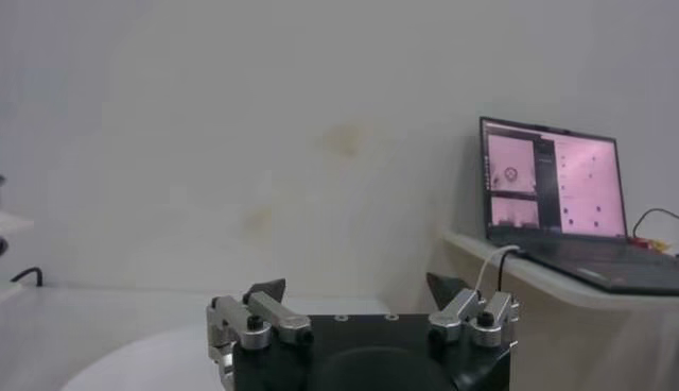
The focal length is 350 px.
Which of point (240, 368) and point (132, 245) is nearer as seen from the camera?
point (240, 368)

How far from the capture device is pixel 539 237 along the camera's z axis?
0.695 m

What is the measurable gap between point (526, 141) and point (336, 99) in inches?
16.54

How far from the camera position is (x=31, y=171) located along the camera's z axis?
23.41 inches

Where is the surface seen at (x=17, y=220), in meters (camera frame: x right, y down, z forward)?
(-0.299, 0.017, 0.318)

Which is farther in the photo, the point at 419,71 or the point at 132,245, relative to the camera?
the point at 419,71

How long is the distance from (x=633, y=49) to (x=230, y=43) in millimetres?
924

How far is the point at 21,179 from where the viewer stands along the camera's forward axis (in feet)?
1.944

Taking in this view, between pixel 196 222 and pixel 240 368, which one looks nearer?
pixel 240 368

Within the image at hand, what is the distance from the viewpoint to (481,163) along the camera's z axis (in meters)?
0.715

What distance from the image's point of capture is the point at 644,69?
0.840 metres

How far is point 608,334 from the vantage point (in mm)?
846

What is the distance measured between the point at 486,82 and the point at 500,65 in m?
0.050

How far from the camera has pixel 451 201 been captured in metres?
0.766

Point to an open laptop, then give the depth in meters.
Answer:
[557, 201], 0.733 meters

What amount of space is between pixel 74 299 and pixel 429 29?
0.820 m

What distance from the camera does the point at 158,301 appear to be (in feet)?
1.995

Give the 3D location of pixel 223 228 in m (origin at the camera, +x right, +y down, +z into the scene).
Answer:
(-0.227, 0.051, 0.667)
